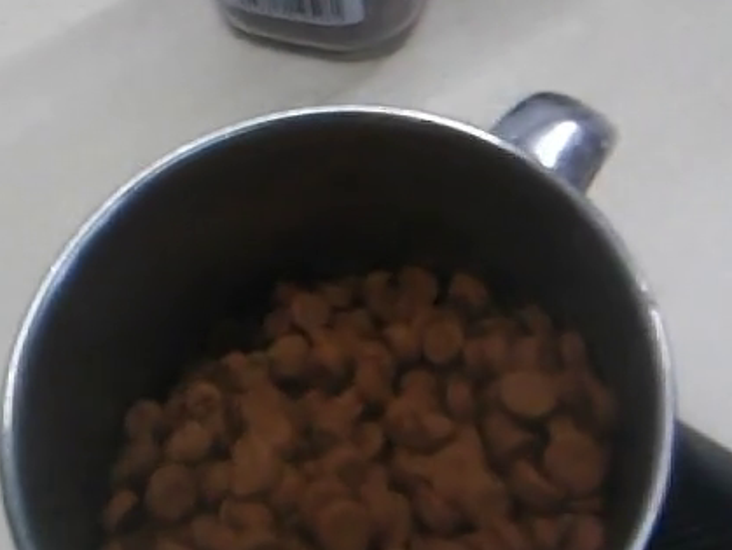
Q: Camera distance of the spot at (30, 65)?
A: 9in
Q: Can you tell me whether the spot at (238, 75) or the spot at (697, 444) is closer to the camera?
A: the spot at (697, 444)
Q: Can you tell how far the spot at (318, 41) is from the camera?
A: 9in
Q: How far from the camera would you say the spot at (511, 23) is?
A: 9in
Q: Can you estimate how far the spot at (697, 444) is from the spot at (238, 75)?
A: 6in
Q: Please determine how far apart the spot at (511, 23) and the spot at (30, 65) are.
A: 5in
Q: Need depth of the spot at (727, 133) from the camera.
A: 8in
Q: Estimate depth: the spot at (357, 56).
A: 9in
